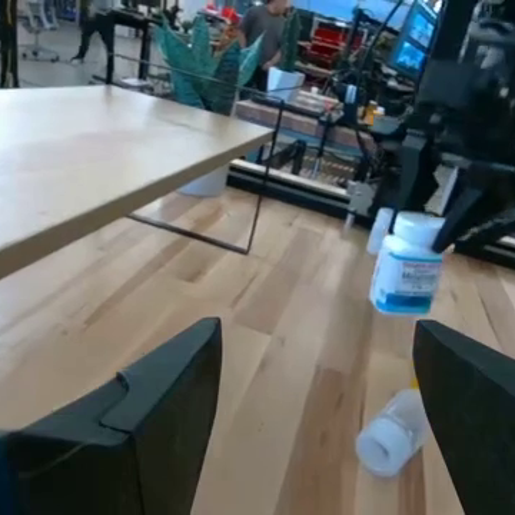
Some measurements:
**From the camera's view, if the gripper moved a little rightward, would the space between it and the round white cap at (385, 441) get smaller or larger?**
smaller

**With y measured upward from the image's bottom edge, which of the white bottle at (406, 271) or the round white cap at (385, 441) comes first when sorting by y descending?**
the white bottle

